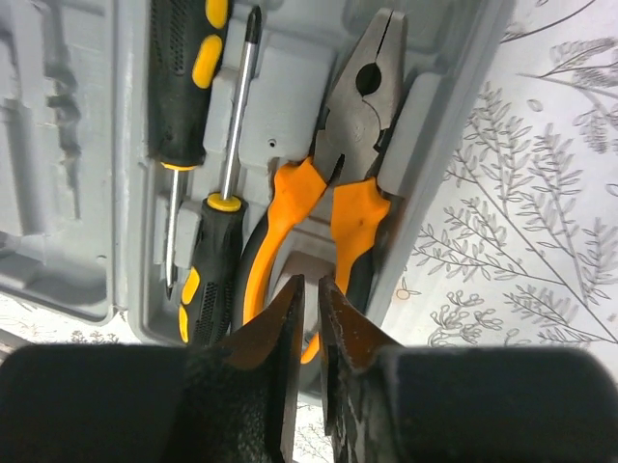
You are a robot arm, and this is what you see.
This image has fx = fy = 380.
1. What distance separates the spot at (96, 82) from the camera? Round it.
6 in
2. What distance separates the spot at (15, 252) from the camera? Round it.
8 in
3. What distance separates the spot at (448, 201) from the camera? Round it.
6 in
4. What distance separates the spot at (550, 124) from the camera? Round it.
6 in
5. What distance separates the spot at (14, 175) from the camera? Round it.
7 in
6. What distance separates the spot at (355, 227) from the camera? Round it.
6 in
